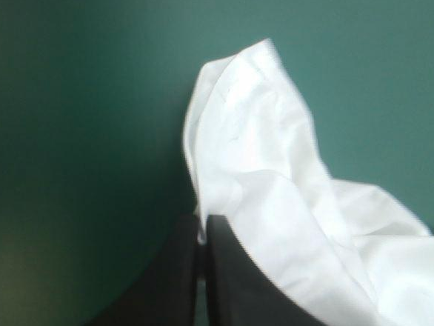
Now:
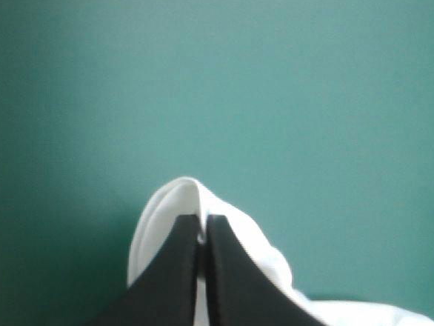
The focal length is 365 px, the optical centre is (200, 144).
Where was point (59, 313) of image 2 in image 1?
[151, 201]
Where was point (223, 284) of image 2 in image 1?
on the gripper
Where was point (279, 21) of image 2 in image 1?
out of view
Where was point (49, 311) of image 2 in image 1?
[144, 200]
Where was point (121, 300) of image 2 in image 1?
on the gripper
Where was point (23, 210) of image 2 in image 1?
[117, 129]
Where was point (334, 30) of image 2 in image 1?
out of view
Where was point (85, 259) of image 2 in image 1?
[165, 164]
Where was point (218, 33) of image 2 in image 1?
out of view
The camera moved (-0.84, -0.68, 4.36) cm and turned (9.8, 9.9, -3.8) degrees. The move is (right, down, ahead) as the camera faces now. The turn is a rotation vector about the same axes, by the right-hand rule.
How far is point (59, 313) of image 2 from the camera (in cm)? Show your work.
Match in image 1: (151, 201)
Lens distortion: small
Corrected for the turn = (151, 201) rotated by (-9.8, -9.9, 3.8) degrees = (75, 265)
Parallax in y = 265 − 313 = -48 px
Pixels from centre = 265 − 144 = 121 px
Depth = (focal length × move down − pixels from centre × move ahead) / parallax = (365 × (-0.68) − 121 × 4.36) / (-48) = (-248.2 − 527.56) / (-48) = -775.76 / (-48) = 16.2 cm
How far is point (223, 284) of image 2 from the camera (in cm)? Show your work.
Match in image 1: it moves with the camera, so can't triangulate
Estimated depth ≈ 7.7 cm
